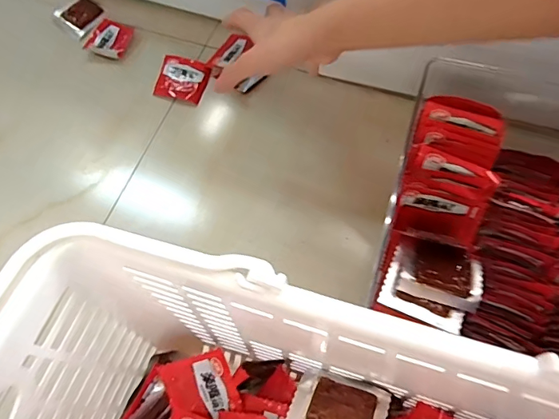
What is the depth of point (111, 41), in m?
0.616
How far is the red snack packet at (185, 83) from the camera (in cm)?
59.4
